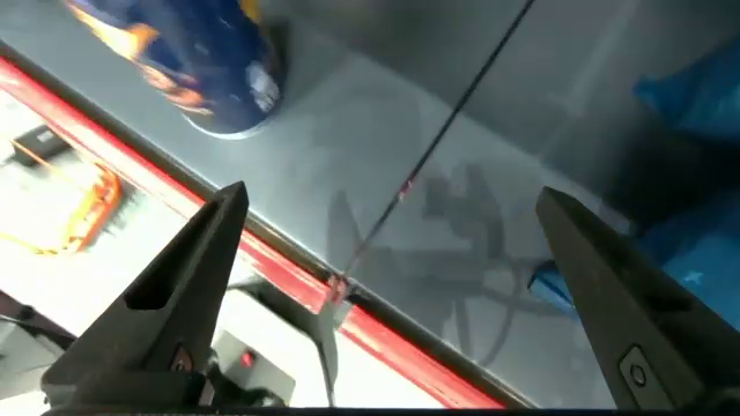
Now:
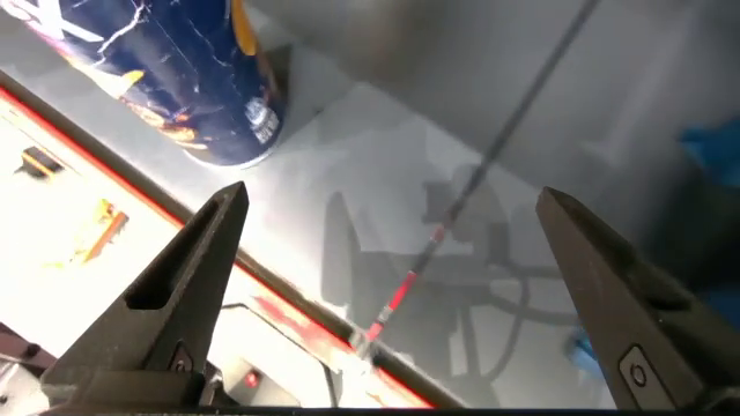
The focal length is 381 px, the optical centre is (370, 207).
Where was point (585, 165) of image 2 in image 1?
[550, 118]
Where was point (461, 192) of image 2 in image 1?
[433, 144]
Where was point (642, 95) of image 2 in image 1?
[605, 52]
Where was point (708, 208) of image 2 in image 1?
[664, 156]
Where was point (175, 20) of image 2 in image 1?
out of view
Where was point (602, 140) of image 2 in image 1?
[567, 94]
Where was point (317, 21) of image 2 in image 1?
out of view
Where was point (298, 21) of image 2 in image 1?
out of view
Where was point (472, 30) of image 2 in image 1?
out of view
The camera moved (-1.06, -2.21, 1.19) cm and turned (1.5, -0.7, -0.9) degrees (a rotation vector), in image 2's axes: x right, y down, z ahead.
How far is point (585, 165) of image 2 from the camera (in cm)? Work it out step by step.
Match in image 1: (550, 118)
Lens distortion: small
Without the rotation = (550, 118) rotated by (-1.5, 0.7, 0.9) degrees = (556, 131)
Shift in y = 131 - 165 = -34 px
Pixels from centre = 131 - 207 = -76 px
Depth = (focal length · move down - pixels from centre · move ahead) / shift = (381 · (-2.21) - (-76) · 1.19) / (-34) = (-842.01 - (-90.44)) / (-34) = -751.57 / (-34) = 22.1 cm
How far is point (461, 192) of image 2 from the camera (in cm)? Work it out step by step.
Match in image 1: (433, 144)
Lens distortion: small
Without the rotation = (433, 144) rotated by (-1.5, 0.7, 0.9) degrees = (438, 155)
Shift in y = 155 - 192 = -37 px
Pixels from centre = 155 - 207 = -52 px
Depth = (focal length · move down - pixels from centre · move ahead) / shift = (381 · (-2.21) - (-52) · 1.19) / (-37) = (-842.01 - (-61.88)) / (-37) = -780.13 / (-37) = 21.1 cm
